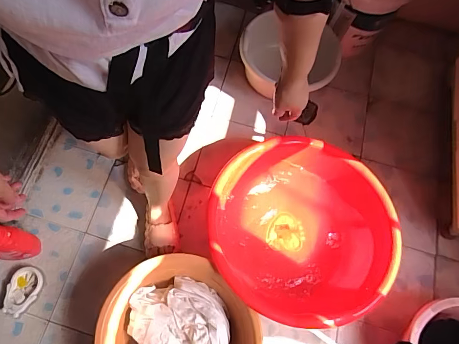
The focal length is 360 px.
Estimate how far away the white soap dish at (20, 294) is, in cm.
117.9
